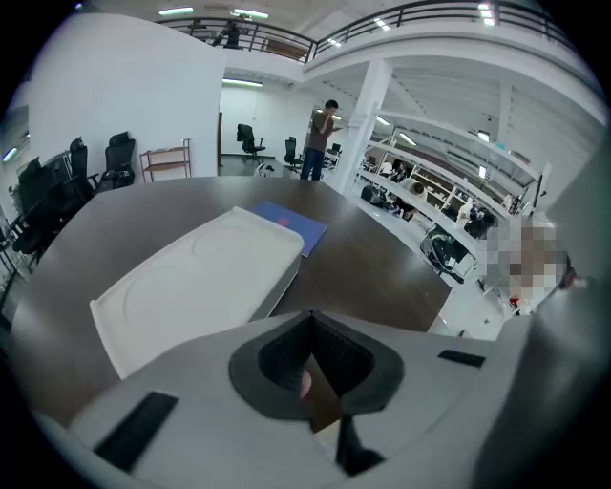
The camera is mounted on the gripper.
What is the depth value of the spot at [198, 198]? approximately 385 millimetres
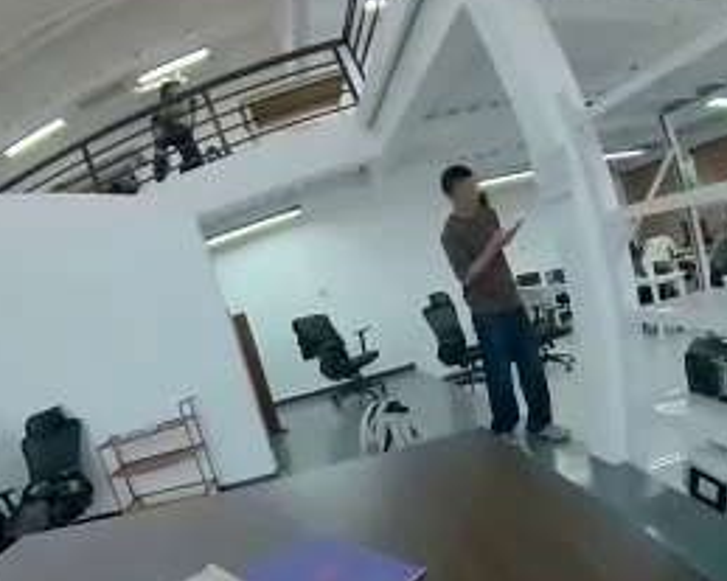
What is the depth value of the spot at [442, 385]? approximately 4731 millimetres
